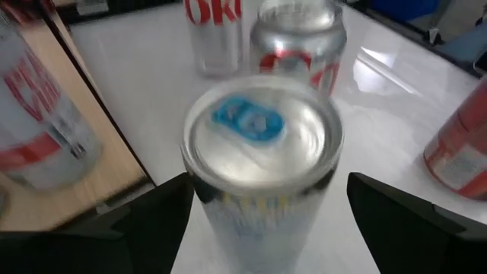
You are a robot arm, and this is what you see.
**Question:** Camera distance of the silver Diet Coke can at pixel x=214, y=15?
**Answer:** 25.1 centimetres

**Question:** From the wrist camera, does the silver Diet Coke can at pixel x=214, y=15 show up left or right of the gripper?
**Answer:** Left

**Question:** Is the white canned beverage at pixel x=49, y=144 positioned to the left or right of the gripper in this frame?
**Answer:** Left

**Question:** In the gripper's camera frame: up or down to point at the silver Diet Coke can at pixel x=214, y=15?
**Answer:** Up

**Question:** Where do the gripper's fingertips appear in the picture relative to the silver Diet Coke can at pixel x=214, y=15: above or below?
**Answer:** Below

